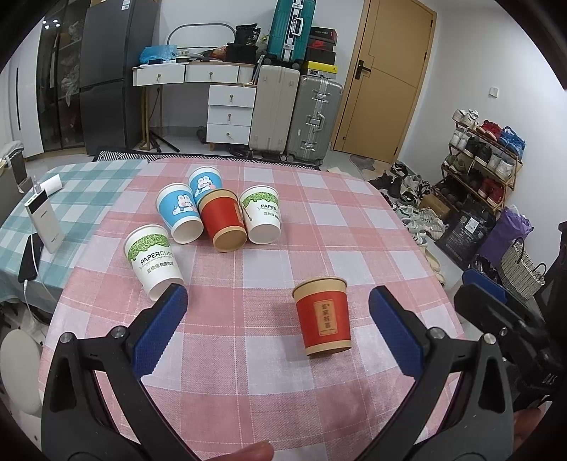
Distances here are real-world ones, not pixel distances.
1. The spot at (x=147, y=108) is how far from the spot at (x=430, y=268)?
2.14 m
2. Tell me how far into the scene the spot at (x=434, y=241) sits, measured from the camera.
1.29 m
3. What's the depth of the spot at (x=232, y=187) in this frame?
0.50 m
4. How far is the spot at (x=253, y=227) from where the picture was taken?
0.34 m
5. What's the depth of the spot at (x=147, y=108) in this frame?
1.47 m
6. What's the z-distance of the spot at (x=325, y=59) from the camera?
1.37 m
